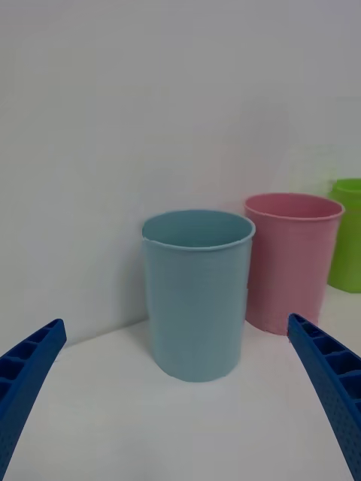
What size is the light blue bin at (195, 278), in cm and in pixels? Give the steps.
True size: about 26.5 cm
Edge pixels: (198, 210), (198, 381)
Size in the image = 381 - 210 = 171 px
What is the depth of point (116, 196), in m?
0.471
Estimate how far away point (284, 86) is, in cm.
53.8
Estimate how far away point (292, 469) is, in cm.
32.0
